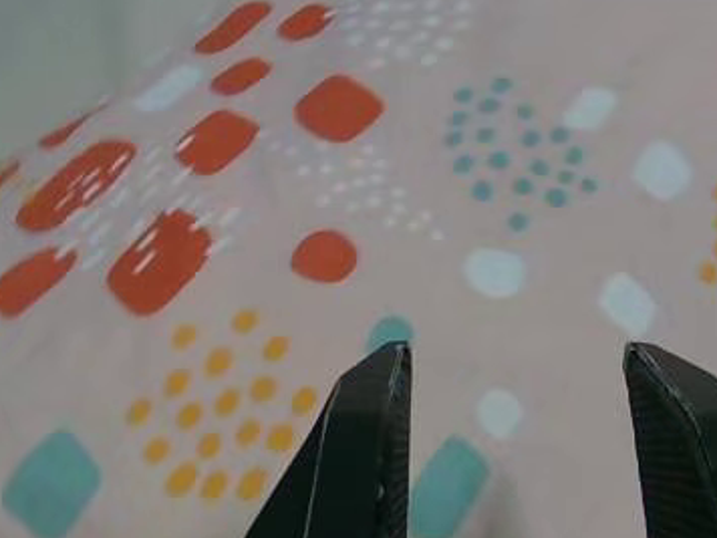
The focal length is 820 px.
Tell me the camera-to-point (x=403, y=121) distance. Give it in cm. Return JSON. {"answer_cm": 28.8}
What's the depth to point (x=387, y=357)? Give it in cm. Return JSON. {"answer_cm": 10.7}
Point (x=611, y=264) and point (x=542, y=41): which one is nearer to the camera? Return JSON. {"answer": "point (x=611, y=264)"}
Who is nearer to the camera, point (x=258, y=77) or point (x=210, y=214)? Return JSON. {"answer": "point (x=210, y=214)"}
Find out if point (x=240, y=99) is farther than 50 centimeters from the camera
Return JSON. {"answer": false}
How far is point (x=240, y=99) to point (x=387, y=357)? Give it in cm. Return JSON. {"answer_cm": 21.9}
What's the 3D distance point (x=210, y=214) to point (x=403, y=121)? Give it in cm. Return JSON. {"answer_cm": 7.4}
